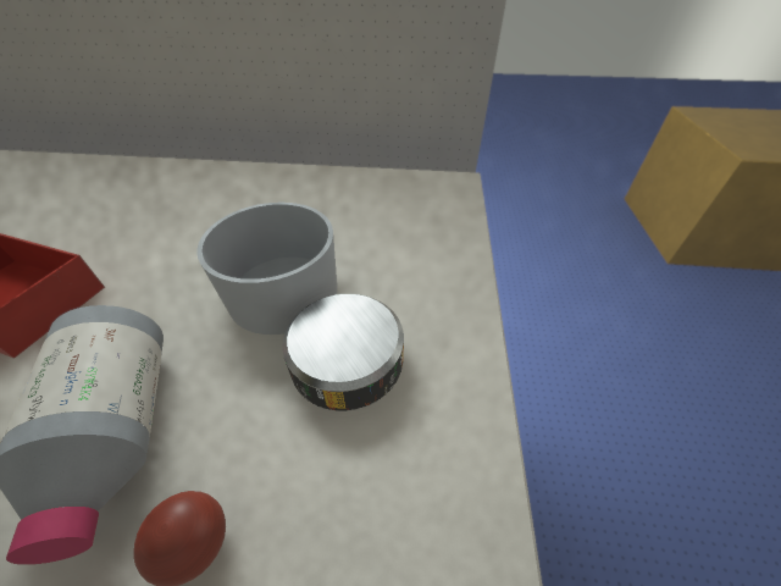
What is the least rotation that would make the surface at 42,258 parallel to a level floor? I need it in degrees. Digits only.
90
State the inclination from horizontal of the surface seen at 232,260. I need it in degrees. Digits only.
87
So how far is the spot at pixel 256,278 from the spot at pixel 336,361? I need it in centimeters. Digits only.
14.7
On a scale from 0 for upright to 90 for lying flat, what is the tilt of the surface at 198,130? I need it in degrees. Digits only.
0
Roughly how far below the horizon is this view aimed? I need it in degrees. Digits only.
45
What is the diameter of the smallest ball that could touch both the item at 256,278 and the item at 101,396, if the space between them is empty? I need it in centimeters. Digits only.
4.5
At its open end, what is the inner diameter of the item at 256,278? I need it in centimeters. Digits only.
9.7
